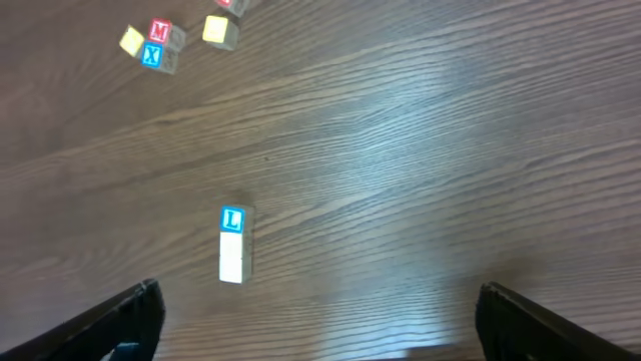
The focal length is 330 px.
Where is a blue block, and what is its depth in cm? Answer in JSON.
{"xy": [232, 215], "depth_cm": 39.3}
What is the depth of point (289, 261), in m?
0.408
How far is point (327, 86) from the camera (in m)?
0.386
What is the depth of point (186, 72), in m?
0.440
